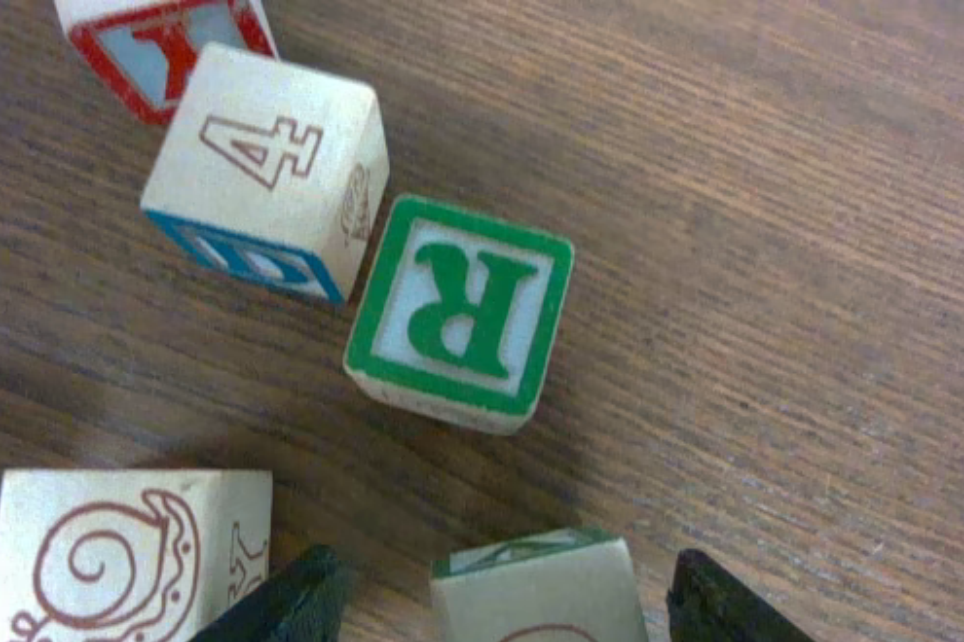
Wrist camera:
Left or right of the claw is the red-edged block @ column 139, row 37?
Pretty sure it's left.
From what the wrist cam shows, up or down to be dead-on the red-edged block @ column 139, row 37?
Should be up.
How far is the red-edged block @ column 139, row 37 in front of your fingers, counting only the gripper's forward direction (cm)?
5.0 centimeters.
